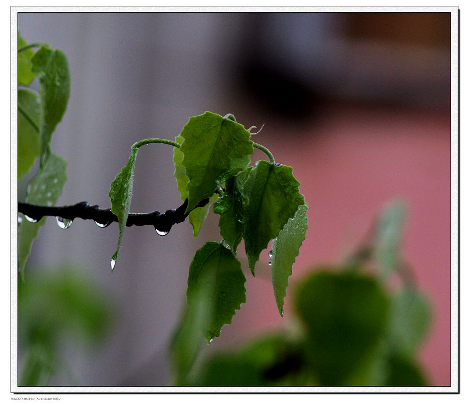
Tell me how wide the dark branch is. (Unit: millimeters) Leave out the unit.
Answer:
4
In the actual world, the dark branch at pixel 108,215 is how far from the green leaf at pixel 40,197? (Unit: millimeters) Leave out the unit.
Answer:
33
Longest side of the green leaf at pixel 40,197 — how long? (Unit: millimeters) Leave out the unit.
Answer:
37
